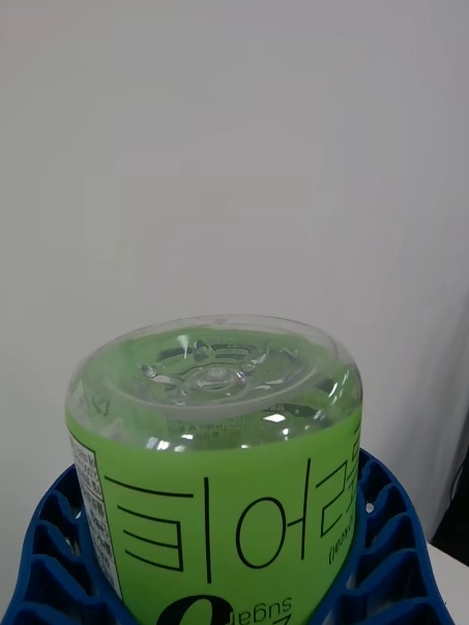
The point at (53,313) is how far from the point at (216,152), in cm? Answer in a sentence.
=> The actual distance between the point at (216,152) and the point at (53,313) is close to 17.4 centimeters.
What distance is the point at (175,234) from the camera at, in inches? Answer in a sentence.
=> Relative to the camera, the point at (175,234) sits at a depth of 12.3 inches.
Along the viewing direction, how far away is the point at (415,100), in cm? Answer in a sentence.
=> Seen from the camera, the point at (415,100) lies at a depth of 46.8 centimeters.
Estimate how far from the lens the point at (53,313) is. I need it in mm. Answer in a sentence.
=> The z-distance from the camera to the point at (53,313) is 271 millimeters.
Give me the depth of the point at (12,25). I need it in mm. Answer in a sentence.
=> Measured from the camera, the point at (12,25) is 225 millimeters away.
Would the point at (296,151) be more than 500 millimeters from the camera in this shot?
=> No.
